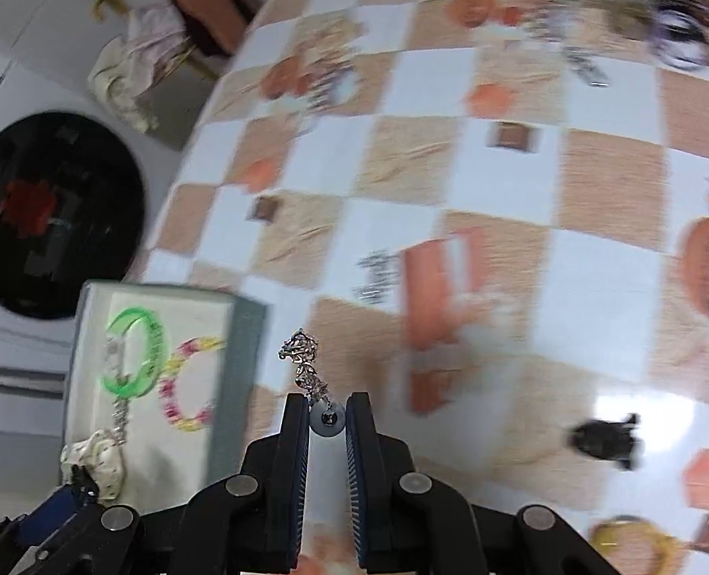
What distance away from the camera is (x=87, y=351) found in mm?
332

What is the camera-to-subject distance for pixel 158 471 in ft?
0.885

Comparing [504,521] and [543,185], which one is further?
[543,185]

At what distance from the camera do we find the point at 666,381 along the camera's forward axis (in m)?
0.149

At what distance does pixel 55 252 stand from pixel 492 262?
935 mm

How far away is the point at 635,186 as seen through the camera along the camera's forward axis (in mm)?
178

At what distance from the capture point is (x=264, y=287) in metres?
0.273

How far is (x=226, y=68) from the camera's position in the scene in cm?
37.6

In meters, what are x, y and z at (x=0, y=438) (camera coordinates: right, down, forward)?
(-0.855, 0.361, 0.653)

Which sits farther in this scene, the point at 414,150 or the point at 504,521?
the point at 414,150

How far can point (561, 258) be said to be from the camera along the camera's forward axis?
0.191 meters

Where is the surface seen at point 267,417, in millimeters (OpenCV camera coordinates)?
(-55, 83, 246)

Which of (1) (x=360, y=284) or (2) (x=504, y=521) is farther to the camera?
(1) (x=360, y=284)

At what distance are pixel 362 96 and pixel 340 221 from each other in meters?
0.104

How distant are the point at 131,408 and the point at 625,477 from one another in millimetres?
357

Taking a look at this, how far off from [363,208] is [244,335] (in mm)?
109

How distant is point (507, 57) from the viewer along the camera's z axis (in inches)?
9.16
